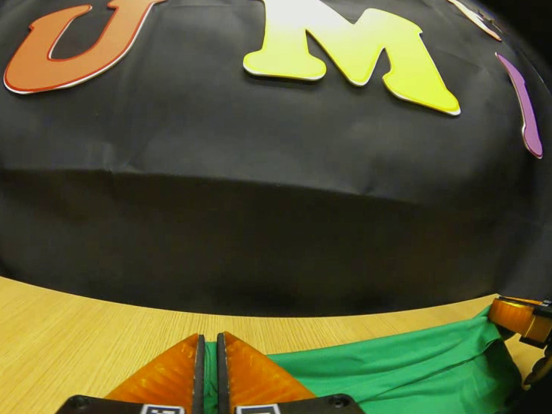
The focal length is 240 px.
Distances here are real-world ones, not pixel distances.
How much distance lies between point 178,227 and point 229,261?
8.4 centimetres

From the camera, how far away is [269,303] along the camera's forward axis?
1.049 feet

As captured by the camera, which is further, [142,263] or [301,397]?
[142,263]

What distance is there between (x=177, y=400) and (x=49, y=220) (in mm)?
340

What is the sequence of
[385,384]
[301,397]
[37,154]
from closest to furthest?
1. [301,397]
2. [385,384]
3. [37,154]

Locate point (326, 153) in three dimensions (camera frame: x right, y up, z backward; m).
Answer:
(0.070, 0.081, -0.310)

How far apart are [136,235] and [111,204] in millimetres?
58

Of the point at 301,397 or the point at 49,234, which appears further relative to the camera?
the point at 49,234

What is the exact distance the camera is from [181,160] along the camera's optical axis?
0.266m

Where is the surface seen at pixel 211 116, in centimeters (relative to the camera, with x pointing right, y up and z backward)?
(-7.3, 13.0, -27.3)

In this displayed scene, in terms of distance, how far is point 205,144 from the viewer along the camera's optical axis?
0.895 ft

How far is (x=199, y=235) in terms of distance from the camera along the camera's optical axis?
29.1cm

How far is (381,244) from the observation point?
13.99 inches

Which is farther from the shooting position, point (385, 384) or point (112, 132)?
point (112, 132)

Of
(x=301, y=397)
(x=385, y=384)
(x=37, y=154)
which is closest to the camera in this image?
(x=301, y=397)

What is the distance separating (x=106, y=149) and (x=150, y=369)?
28.7cm

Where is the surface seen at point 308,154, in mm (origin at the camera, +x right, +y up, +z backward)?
(44, 76, -305)

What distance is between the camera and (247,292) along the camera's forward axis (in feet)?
1.020

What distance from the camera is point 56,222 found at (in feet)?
0.759

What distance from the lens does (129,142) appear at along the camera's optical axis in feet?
0.813

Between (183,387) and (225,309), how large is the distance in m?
0.254

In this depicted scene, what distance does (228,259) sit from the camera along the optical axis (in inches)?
11.93

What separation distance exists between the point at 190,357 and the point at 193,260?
0.696ft
